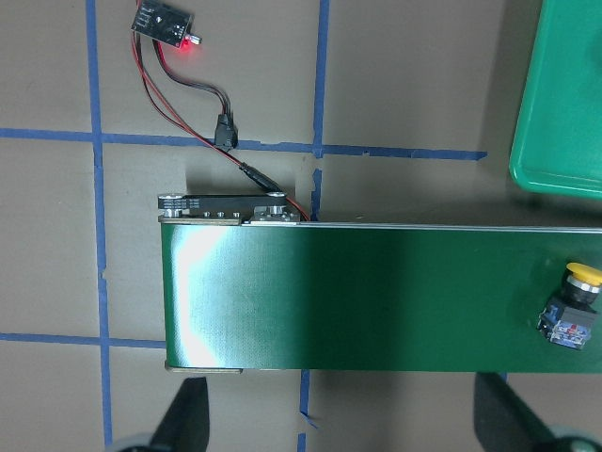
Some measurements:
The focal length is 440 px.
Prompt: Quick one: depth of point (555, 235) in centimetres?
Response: Approximately 42.1 centimetres

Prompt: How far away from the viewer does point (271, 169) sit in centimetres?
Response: Approximately 47.8 centimetres

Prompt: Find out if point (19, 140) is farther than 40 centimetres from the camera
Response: Yes

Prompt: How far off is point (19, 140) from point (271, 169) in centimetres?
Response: Approximately 27.5 centimetres

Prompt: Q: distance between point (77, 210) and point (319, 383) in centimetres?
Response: Approximately 34.4 centimetres

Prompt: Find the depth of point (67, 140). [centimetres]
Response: Approximately 47.2 centimetres

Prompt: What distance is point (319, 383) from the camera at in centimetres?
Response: Approximately 52.8 centimetres

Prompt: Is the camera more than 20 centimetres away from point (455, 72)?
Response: Yes

